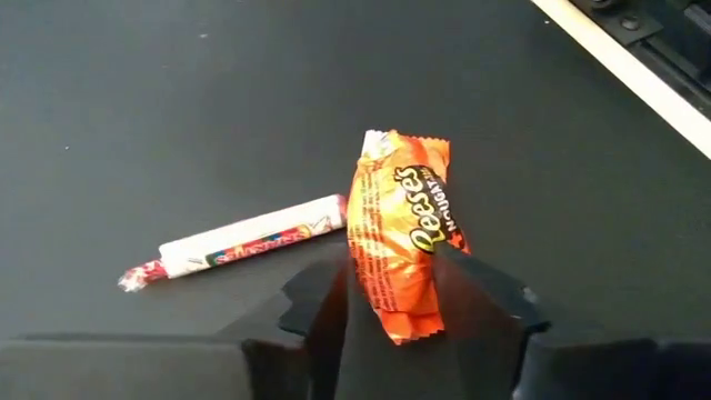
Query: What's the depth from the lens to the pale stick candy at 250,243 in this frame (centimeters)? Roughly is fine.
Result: Around 13 centimeters.
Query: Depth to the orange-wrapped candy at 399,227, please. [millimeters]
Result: The camera is 109 millimeters from the orange-wrapped candy at 399,227.
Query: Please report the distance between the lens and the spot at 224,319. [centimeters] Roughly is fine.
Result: About 12 centimeters.
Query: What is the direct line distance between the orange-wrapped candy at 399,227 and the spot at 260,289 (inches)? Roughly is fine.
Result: It's about 2 inches.
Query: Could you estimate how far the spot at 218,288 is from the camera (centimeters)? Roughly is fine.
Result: Roughly 13 centimeters from the viewpoint.
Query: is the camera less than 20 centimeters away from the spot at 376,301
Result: yes
